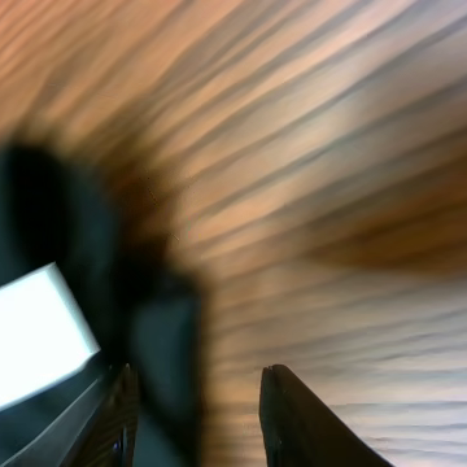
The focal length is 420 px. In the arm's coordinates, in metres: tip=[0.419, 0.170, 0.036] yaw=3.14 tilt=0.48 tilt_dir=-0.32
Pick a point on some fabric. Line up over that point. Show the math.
Fabric: at (14, 215)
Where the gripper would land: (259, 309)
Offset right in the image: about -0.098 m
Offset up in the image: about 0.020 m
Image right, in the arm's axes = (cos(yaw), sin(yaw)) = (cos(3.14), sin(3.14)) = (-1.000, 0.002)
Image up, in the arm's axes = (-sin(yaw), cos(yaw)) = (-0.002, -1.000)
Move = offset right * image right + offset up * image up = -0.098 * (-1.000, 0.002) + 0.020 * (-0.002, -1.000) = (0.098, -0.020) m
New position = tip + move = (0.419, 0.170) + (0.098, -0.020) = (0.517, 0.150) m
Length of the move = sqrt(0.098^2 + (-0.020)^2) = 0.100 m
Lined up before moving (within 0.02 m)? 0.100 >= 0.02, so no
